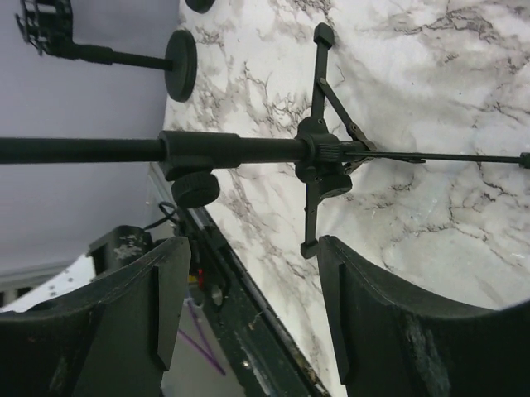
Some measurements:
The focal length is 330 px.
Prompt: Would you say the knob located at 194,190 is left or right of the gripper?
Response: left

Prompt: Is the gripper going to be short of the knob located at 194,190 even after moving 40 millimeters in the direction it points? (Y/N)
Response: N

